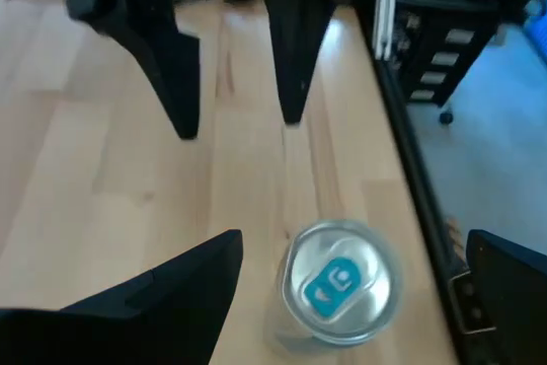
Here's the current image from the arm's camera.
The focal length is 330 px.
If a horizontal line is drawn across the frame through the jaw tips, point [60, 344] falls below it.
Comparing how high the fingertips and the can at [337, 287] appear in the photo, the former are higher.
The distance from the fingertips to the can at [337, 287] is 2.9 centimeters.
